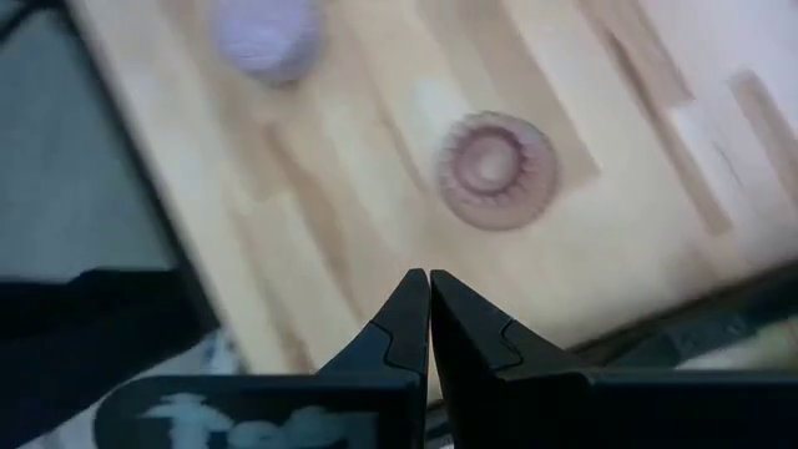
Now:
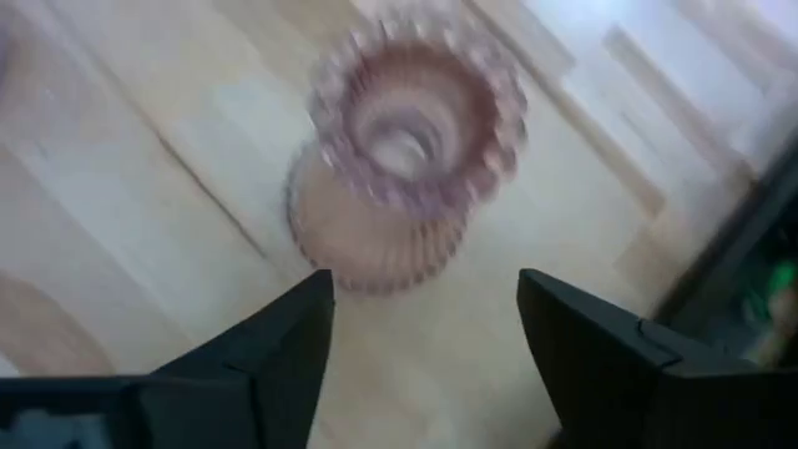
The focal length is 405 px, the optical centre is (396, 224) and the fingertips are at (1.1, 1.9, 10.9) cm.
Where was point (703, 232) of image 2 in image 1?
[755, 261]
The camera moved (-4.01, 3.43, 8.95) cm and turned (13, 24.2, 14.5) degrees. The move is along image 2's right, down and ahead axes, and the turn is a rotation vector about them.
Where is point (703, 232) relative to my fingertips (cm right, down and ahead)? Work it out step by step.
In image 1: (755, 261)
Lens distortion: small
Without the rotation = (755, 261) rotated by (-13, -24.2, -14.5) degrees = (536, 283)
Disparity in x = 536 − 703 = -167 px
Pixels from centre = 536 − 396 = 140 px
Depth = (focal length × move right − pixels from centre × move ahead) ÷ disparity = (405 × (-4.01) − 140 × 8.95) ÷ (-167) = (-1624.05 − 1253) ÷ (-167) = -2877.05 ÷ (-167) = 17.2 cm
Right of the camera ≈ 13.2 cm
Down from the camera ≈ 0.4 cm
Offset = (right, down, depth) − fingertips = (13.2, 0.4, 17.2) − (1.1, 1.9, 10.9) = (12.1, -1.5, 6.3) cm
Would closing now pinch that exact spot? no
